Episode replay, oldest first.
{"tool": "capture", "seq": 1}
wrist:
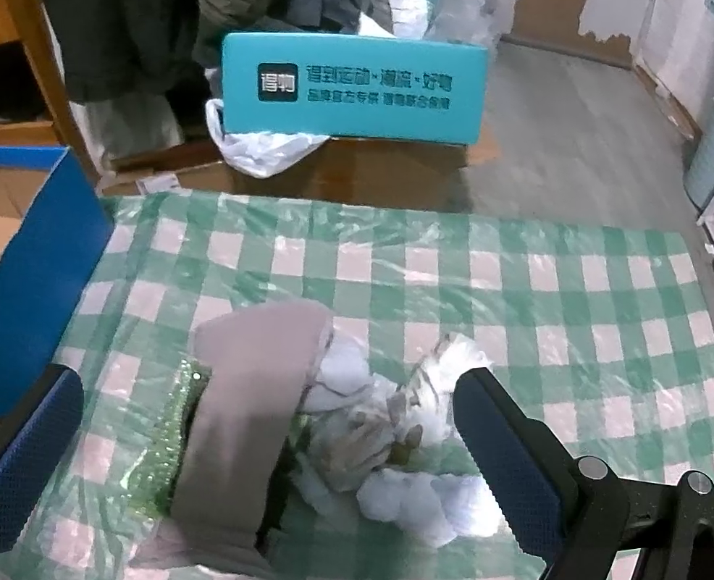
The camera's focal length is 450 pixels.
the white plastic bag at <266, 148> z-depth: 55 centimeters
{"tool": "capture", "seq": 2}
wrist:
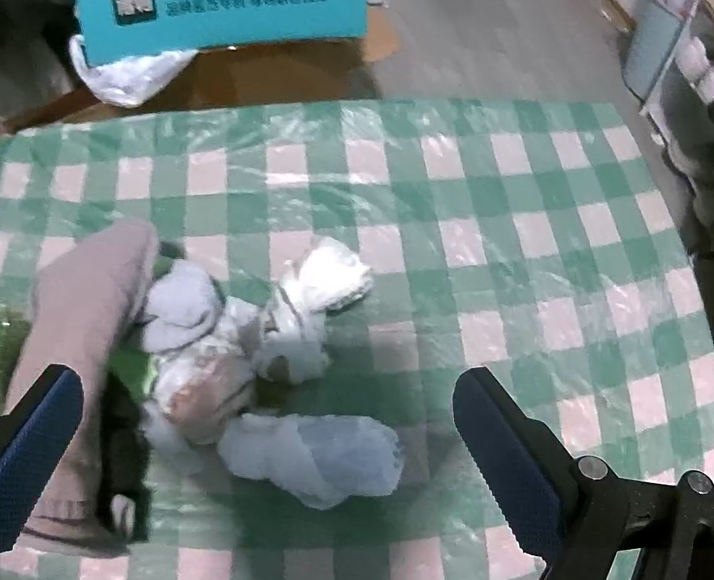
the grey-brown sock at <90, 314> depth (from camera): 19 centimeters
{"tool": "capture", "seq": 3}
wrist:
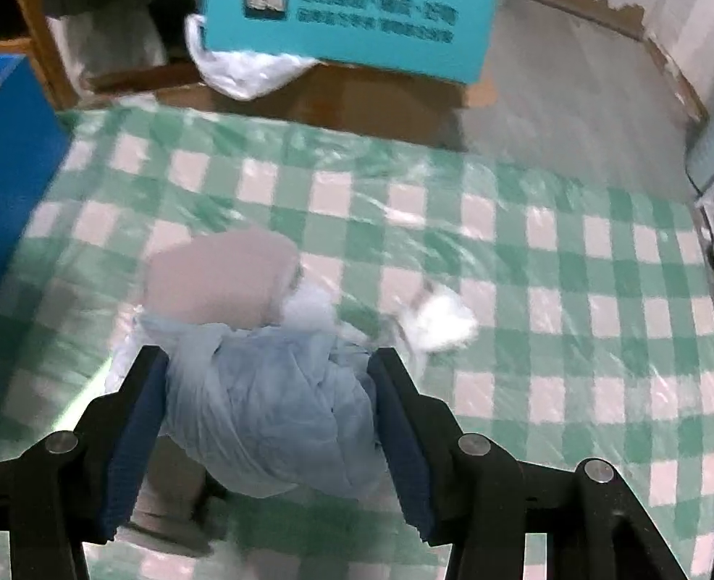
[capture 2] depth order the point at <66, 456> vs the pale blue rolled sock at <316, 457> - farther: The pale blue rolled sock at <316, 457>
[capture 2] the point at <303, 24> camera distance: 45 centimeters
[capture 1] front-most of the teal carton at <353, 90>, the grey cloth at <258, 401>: The grey cloth
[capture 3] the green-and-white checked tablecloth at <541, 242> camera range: 35 centimeters
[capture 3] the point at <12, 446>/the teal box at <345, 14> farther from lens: The teal box at <345, 14>
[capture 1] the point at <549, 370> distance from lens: 35 centimeters
